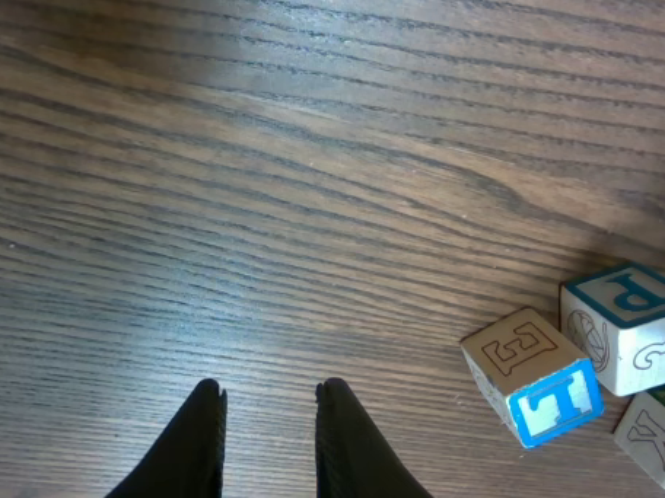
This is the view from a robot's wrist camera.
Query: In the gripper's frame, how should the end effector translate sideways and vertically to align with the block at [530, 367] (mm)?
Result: It's 89 millimetres right and 36 millimetres down.
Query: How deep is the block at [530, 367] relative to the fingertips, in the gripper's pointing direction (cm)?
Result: 5.1 centimetres forward.
